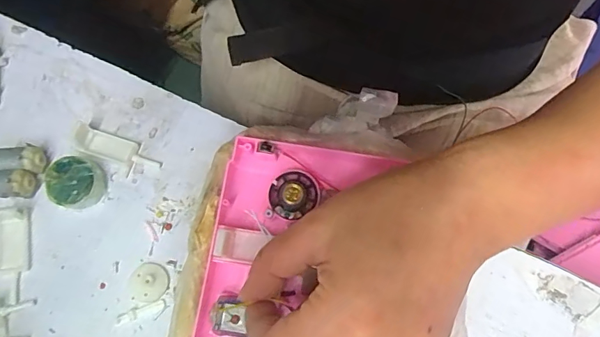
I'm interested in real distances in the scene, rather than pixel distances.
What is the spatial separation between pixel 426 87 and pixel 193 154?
186 millimetres

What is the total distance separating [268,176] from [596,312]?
0.223m

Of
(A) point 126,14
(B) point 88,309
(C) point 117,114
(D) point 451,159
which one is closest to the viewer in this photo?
(D) point 451,159

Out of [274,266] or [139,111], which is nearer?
[274,266]

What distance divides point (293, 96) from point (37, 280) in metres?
0.237

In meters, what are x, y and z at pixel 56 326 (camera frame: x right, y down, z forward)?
(-0.151, 0.098, 0.276)

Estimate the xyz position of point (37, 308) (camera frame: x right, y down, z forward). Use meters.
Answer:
(-0.164, 0.088, 0.279)

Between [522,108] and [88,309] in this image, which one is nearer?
[88,309]

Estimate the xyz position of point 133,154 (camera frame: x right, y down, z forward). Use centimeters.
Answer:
(-11.3, -1.0, 30.4)

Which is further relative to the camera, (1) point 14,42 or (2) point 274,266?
(1) point 14,42

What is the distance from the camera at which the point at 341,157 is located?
27.1 centimetres

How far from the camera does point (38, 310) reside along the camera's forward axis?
0.278m

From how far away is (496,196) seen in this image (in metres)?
0.190

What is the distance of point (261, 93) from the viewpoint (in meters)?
0.393

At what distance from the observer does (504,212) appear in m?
0.193

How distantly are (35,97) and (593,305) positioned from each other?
1.309 ft

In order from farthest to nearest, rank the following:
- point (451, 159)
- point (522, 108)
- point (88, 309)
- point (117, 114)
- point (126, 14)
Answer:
point (126, 14)
point (522, 108)
point (117, 114)
point (88, 309)
point (451, 159)

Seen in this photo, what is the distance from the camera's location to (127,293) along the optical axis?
0.281m

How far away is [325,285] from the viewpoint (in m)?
0.174

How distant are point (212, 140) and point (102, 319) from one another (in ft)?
0.437

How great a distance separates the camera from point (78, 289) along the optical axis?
28.3cm

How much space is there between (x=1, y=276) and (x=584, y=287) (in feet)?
1.216

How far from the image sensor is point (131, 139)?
309 millimetres
